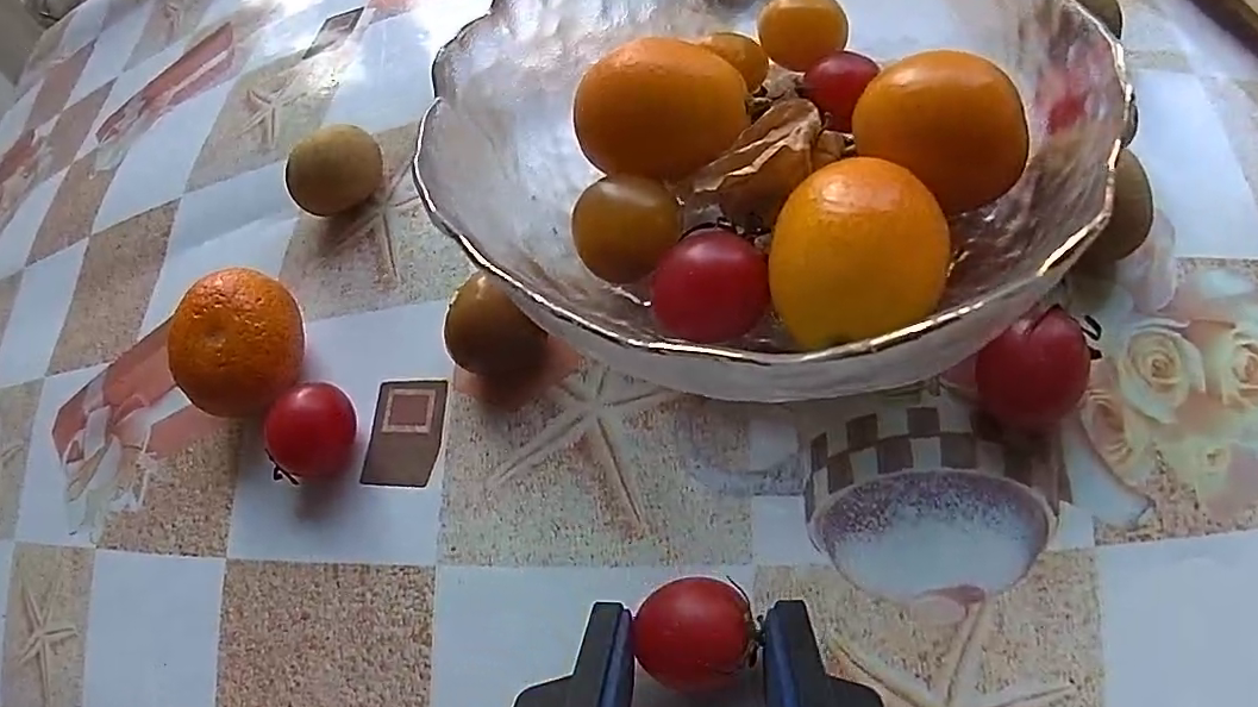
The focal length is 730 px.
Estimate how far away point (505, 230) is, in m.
0.13
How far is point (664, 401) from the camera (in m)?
0.15
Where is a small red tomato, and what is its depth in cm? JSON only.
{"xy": [692, 633], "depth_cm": 11.5}
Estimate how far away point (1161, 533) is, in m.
0.12
